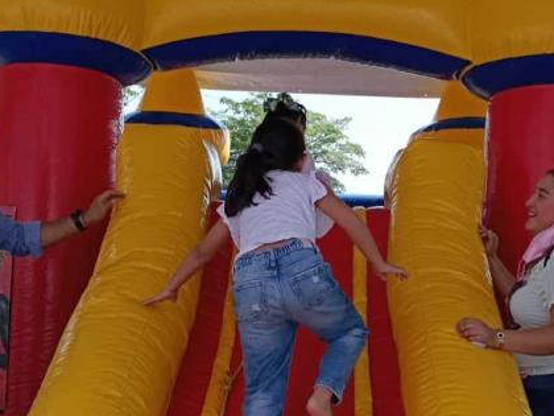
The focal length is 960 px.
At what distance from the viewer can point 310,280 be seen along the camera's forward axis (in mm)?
2409

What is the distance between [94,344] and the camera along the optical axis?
2694 mm

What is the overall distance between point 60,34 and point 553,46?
5.88 ft

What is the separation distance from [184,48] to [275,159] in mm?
1441

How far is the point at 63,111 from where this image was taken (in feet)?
11.8

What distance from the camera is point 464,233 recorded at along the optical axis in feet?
10.4

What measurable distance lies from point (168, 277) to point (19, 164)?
2.93 feet

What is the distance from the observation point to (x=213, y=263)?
358 cm

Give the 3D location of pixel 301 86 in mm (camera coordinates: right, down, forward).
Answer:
(198, -978, 7757)

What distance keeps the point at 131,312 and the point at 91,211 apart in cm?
43

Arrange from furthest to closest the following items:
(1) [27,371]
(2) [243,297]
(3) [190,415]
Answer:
(1) [27,371], (3) [190,415], (2) [243,297]

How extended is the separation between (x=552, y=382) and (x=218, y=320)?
126 centimetres

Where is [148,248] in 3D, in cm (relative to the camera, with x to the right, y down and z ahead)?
(-41, 13, 307)

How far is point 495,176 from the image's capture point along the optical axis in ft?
12.2

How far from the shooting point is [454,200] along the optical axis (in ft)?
10.6

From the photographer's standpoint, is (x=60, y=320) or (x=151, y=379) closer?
(x=151, y=379)

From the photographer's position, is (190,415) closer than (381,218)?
Yes

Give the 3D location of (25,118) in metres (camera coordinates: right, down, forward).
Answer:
(-0.92, -0.33, 3.57)

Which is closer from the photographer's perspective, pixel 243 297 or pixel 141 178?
pixel 243 297

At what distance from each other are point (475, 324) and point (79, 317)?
115cm

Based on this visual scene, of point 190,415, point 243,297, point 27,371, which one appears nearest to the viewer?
point 243,297

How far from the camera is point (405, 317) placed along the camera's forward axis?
294 centimetres

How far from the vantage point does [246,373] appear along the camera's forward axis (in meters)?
2.51
